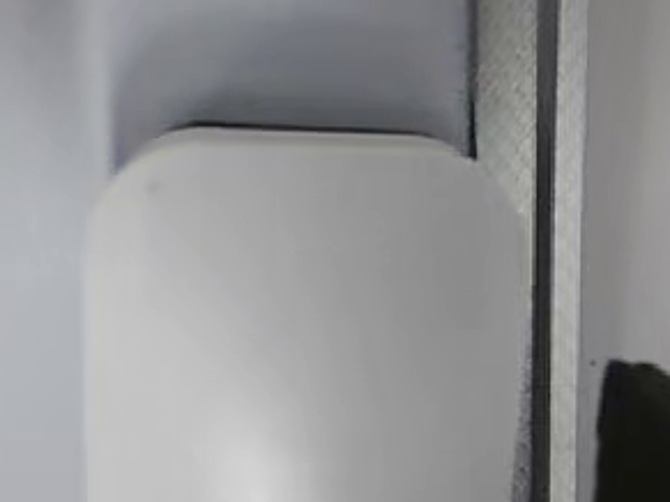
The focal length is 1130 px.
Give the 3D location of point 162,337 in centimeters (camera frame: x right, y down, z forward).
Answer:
(-2.6, 1.3, 17.3)

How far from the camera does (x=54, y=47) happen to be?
17.6cm

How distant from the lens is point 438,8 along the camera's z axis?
6.93 inches

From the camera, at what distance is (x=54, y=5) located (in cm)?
17.4

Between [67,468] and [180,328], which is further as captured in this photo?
[67,468]

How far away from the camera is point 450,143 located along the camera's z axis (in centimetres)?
18.3

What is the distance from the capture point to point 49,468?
0.204 metres

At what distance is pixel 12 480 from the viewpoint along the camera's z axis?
20.5cm

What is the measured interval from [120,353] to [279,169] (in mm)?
39

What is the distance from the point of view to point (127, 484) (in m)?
0.184

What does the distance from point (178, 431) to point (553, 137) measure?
0.252 feet

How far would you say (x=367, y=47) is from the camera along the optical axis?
17.8cm

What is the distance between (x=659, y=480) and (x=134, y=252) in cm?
9.1

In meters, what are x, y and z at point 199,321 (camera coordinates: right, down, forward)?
(-0.021, 0.011, 0.171)

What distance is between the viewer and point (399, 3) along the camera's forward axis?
17.5cm

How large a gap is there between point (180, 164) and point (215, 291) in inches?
0.78

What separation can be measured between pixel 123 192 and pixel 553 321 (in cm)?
7.8

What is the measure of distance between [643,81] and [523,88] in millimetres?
21

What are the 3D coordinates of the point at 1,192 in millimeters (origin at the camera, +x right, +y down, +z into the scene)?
(-55, -10, 185)
